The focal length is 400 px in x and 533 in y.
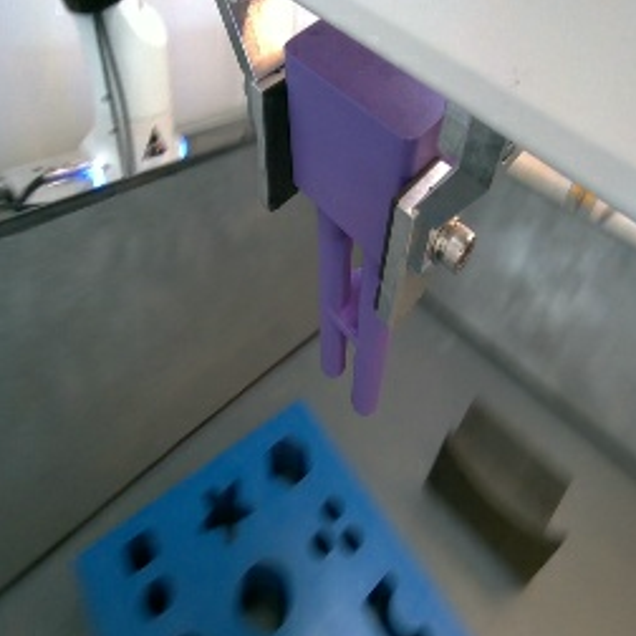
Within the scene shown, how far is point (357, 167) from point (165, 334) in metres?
0.354

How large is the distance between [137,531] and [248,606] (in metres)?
0.108

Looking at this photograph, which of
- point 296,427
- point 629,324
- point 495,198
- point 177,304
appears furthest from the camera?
point 495,198

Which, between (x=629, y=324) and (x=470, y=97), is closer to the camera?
(x=470, y=97)

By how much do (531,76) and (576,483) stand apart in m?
0.539

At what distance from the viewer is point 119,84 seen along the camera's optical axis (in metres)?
0.526

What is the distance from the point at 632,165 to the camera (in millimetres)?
55

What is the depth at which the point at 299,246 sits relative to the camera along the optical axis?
0.549 meters

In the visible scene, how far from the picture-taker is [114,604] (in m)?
0.290

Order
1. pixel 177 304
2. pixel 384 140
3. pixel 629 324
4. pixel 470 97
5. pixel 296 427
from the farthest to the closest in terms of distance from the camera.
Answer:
pixel 629 324
pixel 177 304
pixel 296 427
pixel 384 140
pixel 470 97

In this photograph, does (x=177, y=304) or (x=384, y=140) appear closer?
(x=384, y=140)

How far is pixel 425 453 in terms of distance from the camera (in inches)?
18.74

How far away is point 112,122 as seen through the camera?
550mm

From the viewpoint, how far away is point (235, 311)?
1.579 ft

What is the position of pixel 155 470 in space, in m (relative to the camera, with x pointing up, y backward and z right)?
(-0.121, -0.410, -0.171)

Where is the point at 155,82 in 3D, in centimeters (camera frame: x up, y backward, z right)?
(24.9, -54.8, -22.9)

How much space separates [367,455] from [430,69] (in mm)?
420

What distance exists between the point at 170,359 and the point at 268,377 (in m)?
0.129

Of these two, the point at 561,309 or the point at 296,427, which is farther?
the point at 561,309

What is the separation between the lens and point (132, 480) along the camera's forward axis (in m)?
0.396

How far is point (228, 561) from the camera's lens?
321 mm

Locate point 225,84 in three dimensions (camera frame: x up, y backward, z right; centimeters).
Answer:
(45.5, -102.0, -23.9)

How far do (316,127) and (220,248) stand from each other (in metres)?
0.364
